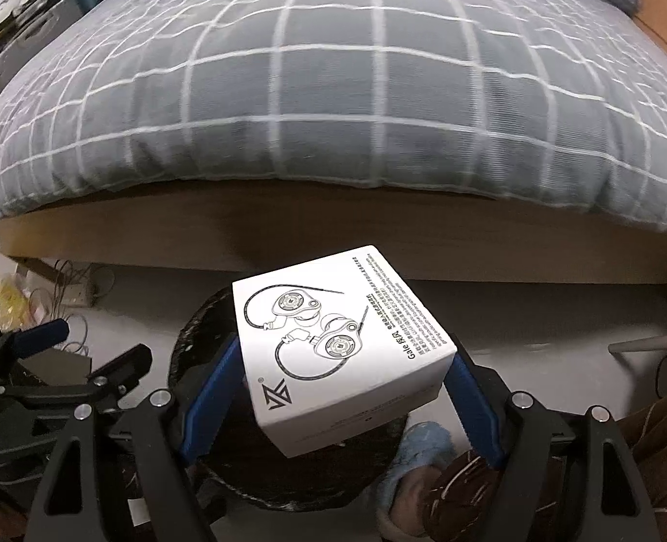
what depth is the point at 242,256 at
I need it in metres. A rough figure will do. 0.31 metres
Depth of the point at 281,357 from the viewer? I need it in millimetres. 97 millimetres
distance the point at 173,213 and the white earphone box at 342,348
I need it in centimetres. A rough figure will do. 21 centimetres
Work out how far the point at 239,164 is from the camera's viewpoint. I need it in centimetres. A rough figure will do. 15 centimetres
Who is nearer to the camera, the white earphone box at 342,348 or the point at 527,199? the white earphone box at 342,348
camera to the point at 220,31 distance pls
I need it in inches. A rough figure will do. 5 inches
